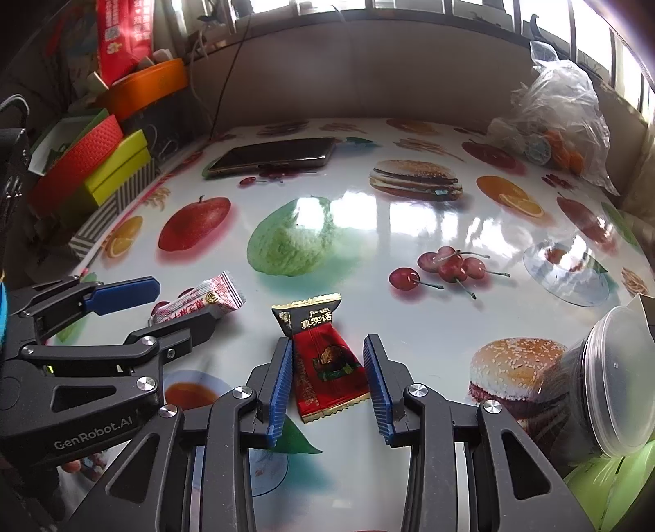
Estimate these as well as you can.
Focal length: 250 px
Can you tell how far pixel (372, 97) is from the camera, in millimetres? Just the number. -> 364
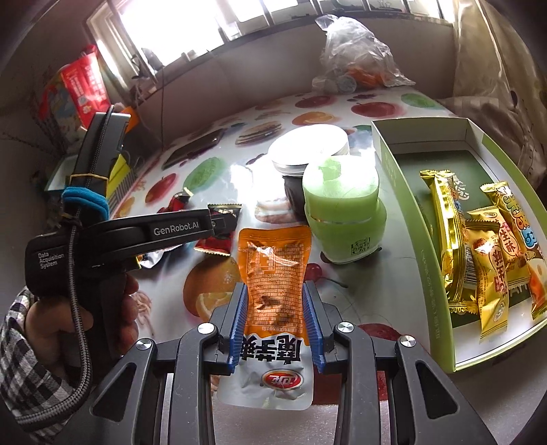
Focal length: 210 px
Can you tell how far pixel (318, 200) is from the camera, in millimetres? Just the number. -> 114
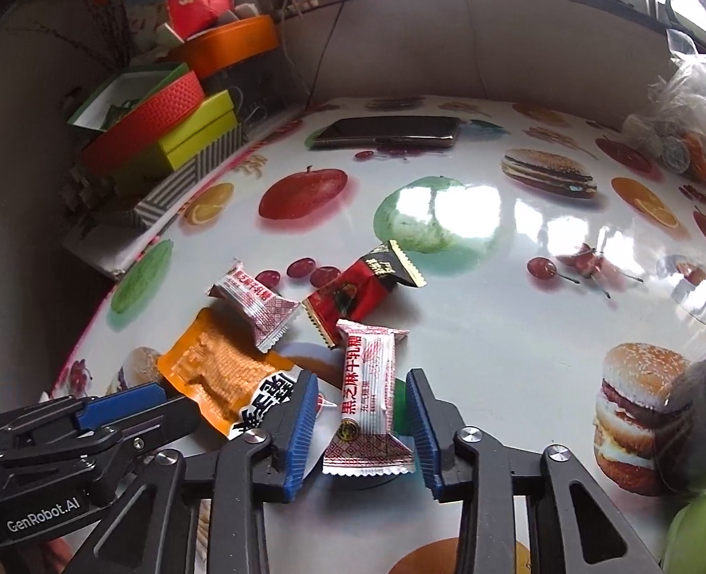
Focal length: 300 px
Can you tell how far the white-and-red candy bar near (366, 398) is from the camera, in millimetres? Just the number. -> 111
